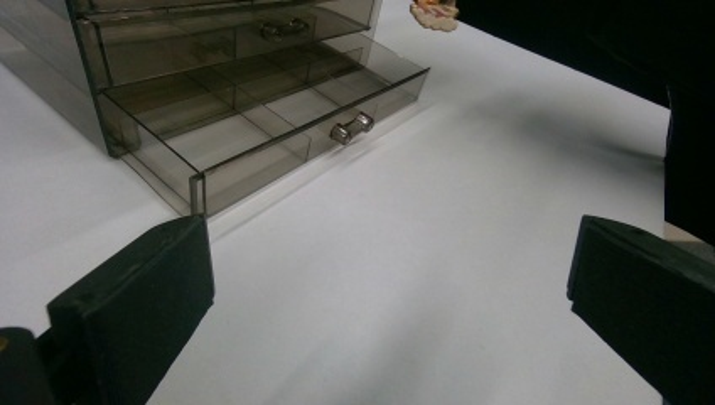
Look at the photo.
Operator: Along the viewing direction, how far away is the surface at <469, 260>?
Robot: around 7.9 inches
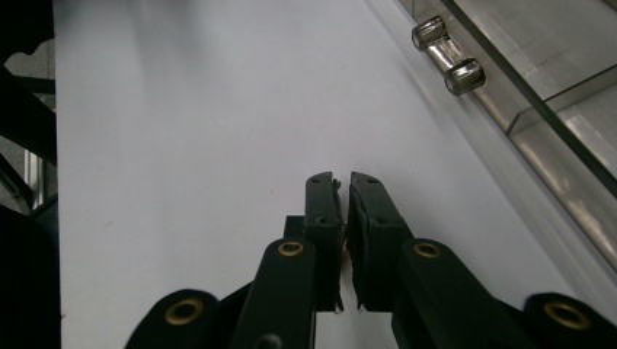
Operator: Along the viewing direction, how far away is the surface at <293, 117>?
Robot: around 6.0 inches
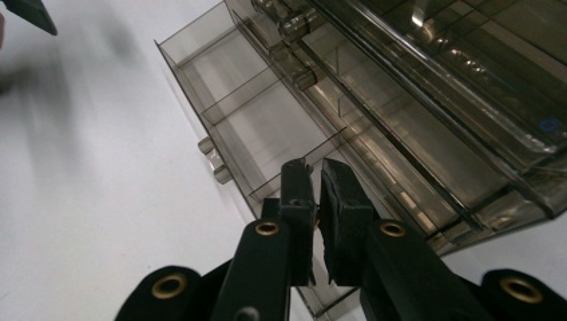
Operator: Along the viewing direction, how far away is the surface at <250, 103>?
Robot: around 8.6 inches
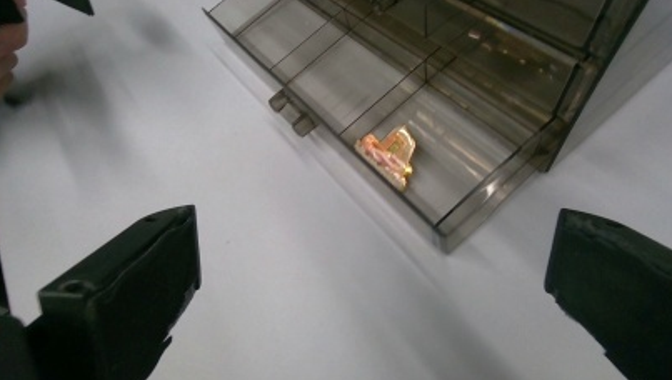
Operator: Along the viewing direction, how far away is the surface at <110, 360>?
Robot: around 2.2 inches
